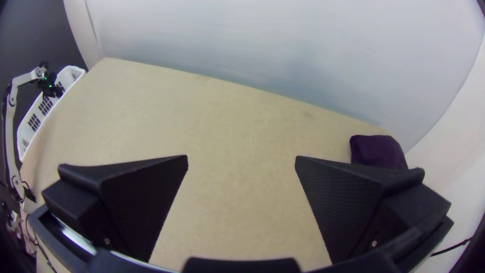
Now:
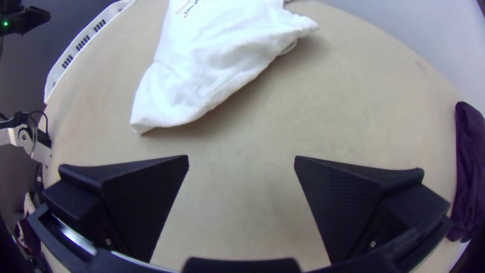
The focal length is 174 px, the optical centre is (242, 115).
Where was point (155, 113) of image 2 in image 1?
hidden
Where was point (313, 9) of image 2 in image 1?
[209, 90]
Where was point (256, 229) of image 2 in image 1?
[169, 246]
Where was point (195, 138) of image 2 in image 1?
hidden
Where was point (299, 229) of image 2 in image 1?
[191, 246]
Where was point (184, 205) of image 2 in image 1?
hidden
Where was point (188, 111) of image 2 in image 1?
hidden
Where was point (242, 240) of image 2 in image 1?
[163, 252]
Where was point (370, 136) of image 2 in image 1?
[234, 190]
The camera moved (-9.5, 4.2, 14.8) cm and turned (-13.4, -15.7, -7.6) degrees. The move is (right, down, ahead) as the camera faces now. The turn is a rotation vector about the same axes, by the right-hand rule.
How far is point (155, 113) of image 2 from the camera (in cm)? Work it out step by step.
Match in image 1: hidden, so can't triangulate
Estimated depth ≈ 16.6 cm
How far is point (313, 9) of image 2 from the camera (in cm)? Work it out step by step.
Match in image 1: (209, 90)
Lens distortion: too large to triangulate
Estimated depth ≈ 28.7 cm
